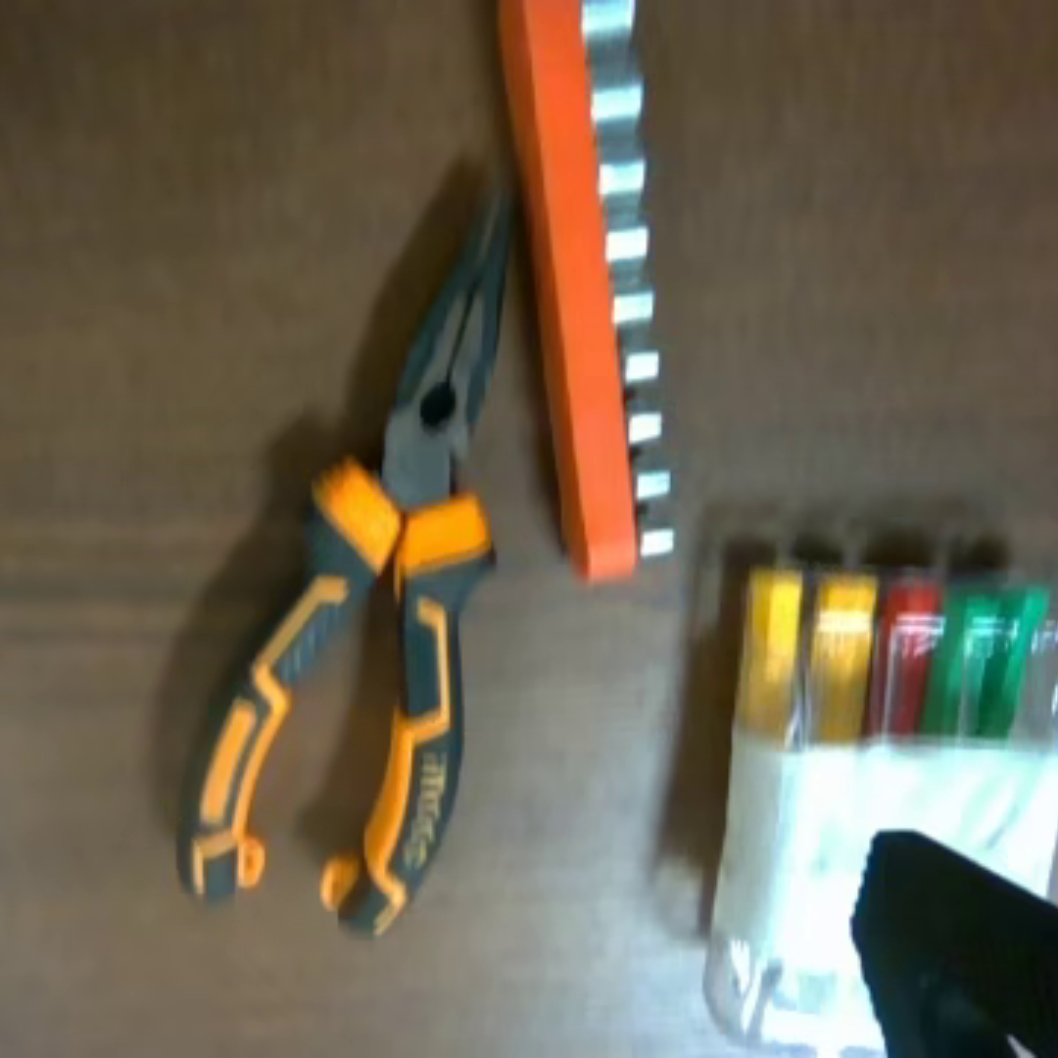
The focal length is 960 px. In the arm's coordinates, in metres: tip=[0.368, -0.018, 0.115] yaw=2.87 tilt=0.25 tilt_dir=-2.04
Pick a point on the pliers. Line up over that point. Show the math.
Pliers: at (401, 515)
Spot straight below the gripper: (364, 599)
Offset right in the image ~ 0.008 m
Offset up in the image ~ 0.018 m
Image right, in the arm's axes = (cos(yaw), sin(yaw)) = (cos(2.87), sin(2.87)) = (-0.963, 0.268)
Image up, in the arm's axes = (-sin(yaw), cos(yaw)) = (-0.268, -0.963)
Move = offset right * image right + offset up * image up = 0.008 * (-0.963, 0.268) + 0.018 * (-0.268, -0.963) = (-0.013, -0.015) m
Target = tip + move = (0.368, -0.018) + (-0.013, -0.015) = (0.355, -0.033) m
Length of the move = sqrt((-0.013)**2 + (-0.015)**2) = 0.01985 m
Lined up to begin with (within 0.02 m)? 0.01985 < 0.02, so yes
